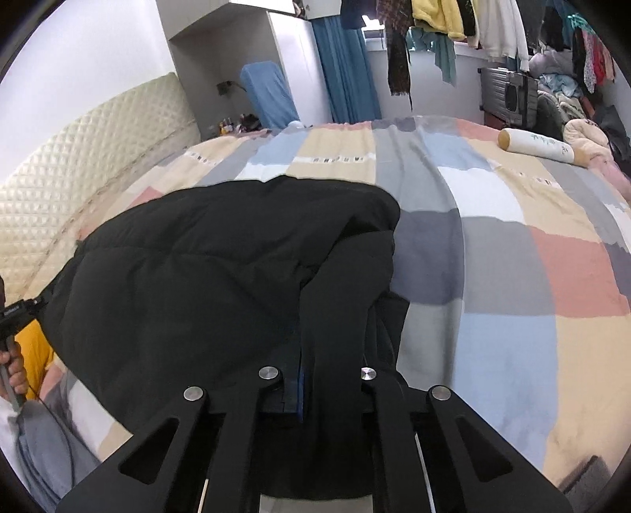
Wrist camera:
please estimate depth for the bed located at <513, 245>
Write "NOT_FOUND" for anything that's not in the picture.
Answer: 27 cm
